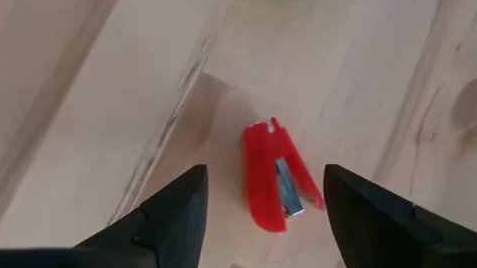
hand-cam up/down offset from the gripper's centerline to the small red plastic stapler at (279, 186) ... down by 6 millimeters
